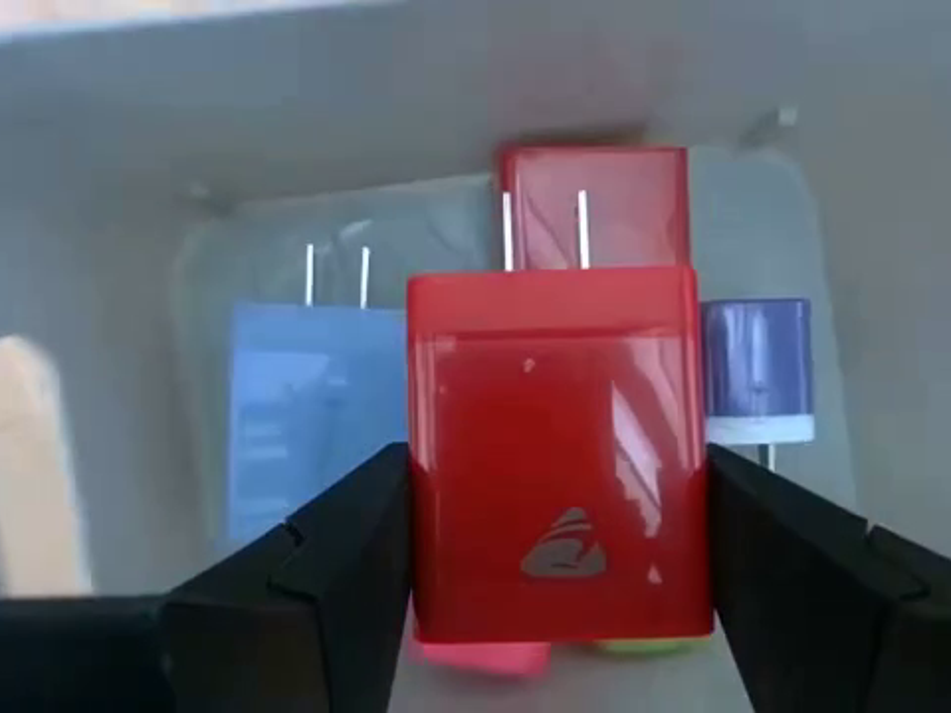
Does the red block @ column 559, row 456 surpass 7 cm in width? Write 1 for yes and 0 for no.
0
How far is the red block @ column 559, row 456 from where the picture was taken?
Approx. 9.1 cm
